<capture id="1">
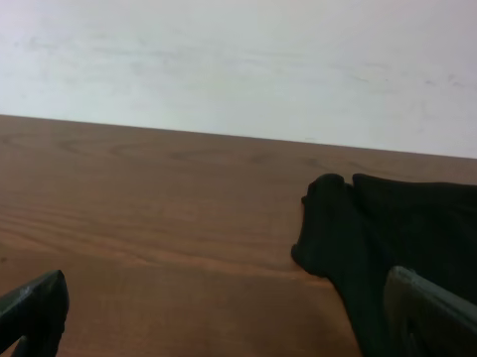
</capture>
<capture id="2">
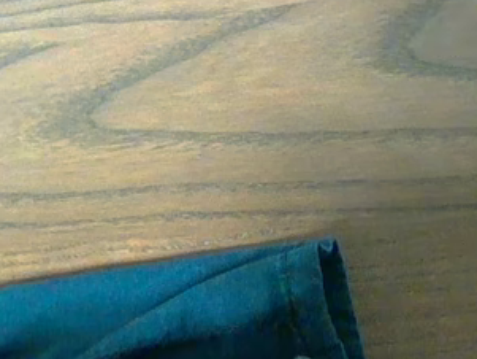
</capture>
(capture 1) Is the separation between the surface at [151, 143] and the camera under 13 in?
nope
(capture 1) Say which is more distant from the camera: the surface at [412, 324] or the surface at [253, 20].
surface at [253, 20]
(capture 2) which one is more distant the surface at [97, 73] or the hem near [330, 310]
surface at [97, 73]
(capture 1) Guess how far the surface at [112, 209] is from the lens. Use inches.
15.6
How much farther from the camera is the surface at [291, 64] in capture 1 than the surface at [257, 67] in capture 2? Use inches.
13.0
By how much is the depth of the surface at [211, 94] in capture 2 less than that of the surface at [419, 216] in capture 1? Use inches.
8.0
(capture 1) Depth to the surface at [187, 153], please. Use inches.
21.3
